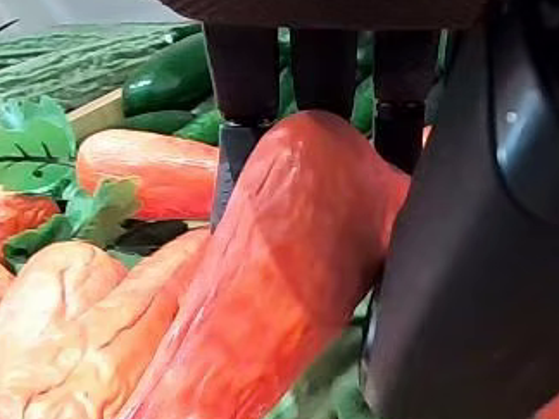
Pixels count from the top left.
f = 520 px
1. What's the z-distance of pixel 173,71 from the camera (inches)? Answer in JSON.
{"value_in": 14.2}
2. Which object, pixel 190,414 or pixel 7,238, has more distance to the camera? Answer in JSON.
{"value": "pixel 7,238"}
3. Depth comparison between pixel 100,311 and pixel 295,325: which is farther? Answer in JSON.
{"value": "pixel 100,311"}
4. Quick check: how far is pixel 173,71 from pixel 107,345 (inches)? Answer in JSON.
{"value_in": 9.6}
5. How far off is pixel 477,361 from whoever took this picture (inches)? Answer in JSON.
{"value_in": 2.6}
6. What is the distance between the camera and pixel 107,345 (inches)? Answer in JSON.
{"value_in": 6.1}
